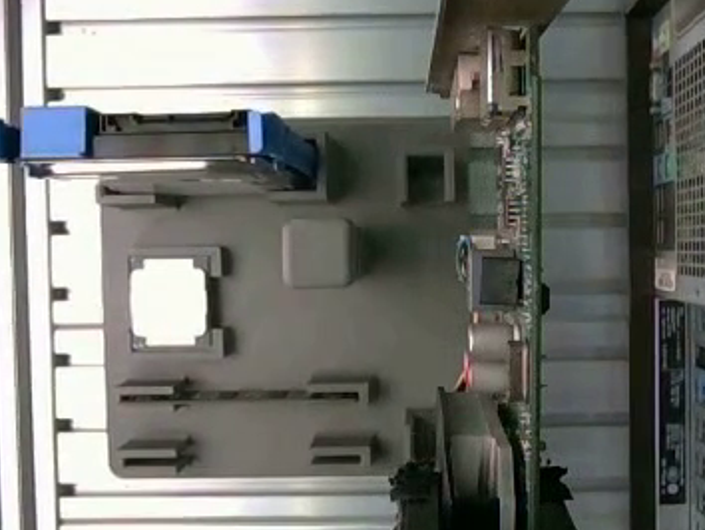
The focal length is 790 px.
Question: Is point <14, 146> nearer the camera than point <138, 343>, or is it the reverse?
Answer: Point <14, 146>

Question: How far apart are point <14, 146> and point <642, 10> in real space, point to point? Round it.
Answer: 32 centimeters

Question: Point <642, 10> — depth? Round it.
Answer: 42 centimeters

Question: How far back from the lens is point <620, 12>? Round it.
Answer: 45 centimeters

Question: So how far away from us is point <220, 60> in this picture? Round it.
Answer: 48 centimeters

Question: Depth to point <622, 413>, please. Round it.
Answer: 45 centimeters

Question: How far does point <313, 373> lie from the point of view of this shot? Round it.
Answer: 47 centimeters

